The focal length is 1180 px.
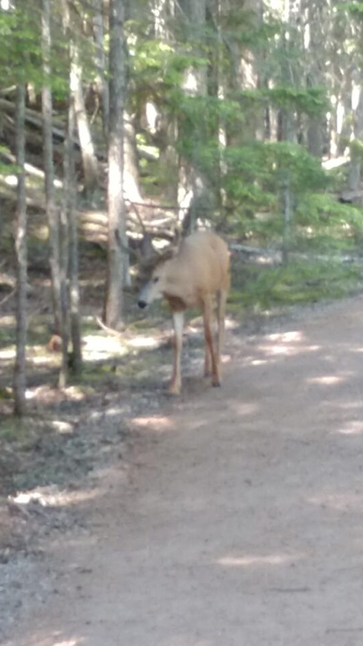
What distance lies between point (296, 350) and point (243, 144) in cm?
522

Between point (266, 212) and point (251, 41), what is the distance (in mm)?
4159

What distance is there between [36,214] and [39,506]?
16.1 m

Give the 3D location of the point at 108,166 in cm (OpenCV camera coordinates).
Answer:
(-114, -245, 1845)

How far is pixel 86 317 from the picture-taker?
20134mm

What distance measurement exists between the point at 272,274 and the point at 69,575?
536 inches

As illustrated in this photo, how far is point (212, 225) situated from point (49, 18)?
27.4 feet

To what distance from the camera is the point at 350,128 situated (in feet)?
202

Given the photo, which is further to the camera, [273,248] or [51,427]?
[273,248]

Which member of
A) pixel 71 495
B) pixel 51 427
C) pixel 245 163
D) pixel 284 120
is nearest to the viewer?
pixel 71 495

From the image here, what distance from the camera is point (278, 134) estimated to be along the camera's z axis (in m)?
54.0

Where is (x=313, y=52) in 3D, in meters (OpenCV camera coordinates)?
(4.37, -8.95, 39.01)

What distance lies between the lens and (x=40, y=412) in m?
13.8

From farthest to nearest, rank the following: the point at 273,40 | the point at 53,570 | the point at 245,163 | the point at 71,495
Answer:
the point at 273,40 → the point at 245,163 → the point at 71,495 → the point at 53,570

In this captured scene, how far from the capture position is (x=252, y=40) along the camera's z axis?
763 inches

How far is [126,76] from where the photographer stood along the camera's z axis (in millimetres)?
18116

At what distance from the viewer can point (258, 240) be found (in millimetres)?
23355

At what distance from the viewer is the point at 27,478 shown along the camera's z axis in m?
11.3

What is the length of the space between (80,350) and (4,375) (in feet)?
4.16

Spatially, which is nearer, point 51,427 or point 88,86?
point 51,427

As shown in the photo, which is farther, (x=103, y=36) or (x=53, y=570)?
(x=103, y=36)

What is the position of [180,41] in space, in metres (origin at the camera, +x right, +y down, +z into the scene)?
(-0.01, -4.04, 16.92)

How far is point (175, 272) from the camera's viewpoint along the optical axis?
47.4 ft
